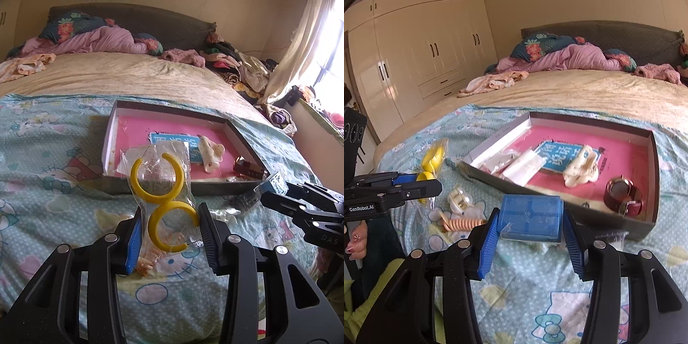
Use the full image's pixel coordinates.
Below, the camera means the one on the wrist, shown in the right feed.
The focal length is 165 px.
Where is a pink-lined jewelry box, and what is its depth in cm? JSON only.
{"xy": [653, 167], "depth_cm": 20.8}
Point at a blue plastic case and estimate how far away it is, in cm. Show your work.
Pixel: (531, 217)
Edges: (528, 240), (532, 195)
Apparent size = √((532 - 528)² + (240 - 195)²) = 45 px
True size ≈ 3.1 cm
Distance from the camera = focal length × true size / apparent size = 165 × 3.1 / 45 = 11.4 cm
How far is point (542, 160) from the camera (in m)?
0.277
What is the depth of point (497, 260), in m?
0.174
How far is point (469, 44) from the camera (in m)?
1.889
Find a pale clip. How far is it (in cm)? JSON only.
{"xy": [459, 200], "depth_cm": 22.2}
